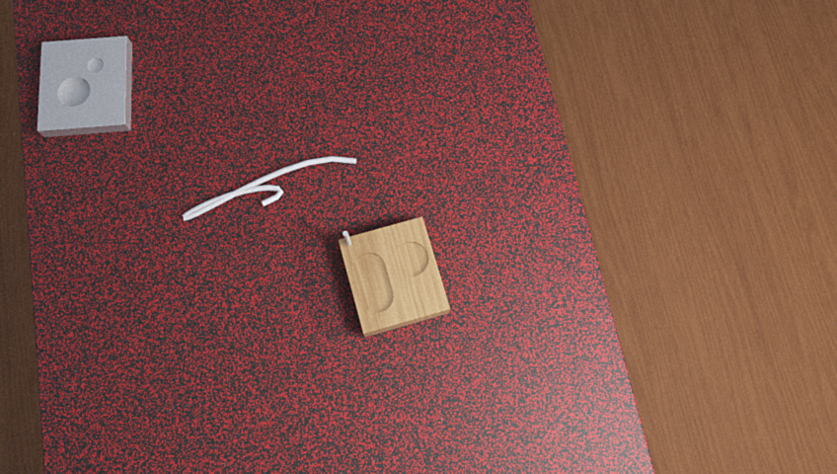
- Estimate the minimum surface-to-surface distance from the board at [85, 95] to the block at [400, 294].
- Approx. 29.5 cm.
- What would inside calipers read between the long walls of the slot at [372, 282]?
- Approx. 3.7 cm.
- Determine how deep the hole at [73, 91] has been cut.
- Approx. 0.9 cm.
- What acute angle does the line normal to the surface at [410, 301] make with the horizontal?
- Approx. 90°.
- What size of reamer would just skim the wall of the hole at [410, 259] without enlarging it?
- Approx. 4.0 cm.
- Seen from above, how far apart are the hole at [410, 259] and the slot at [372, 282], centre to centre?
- Approx. 4.9 cm.
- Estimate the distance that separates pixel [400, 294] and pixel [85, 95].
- Approx. 45.6 cm.
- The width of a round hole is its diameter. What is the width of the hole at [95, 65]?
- Approx. 2.0 cm.
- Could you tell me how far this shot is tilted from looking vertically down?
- Approx. 15°.
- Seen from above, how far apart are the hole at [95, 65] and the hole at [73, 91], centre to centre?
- Approx. 4.1 cm.
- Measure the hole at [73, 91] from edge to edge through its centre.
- Approx. 3.9 cm.
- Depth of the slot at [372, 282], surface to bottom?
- Approx. 0.4 cm.
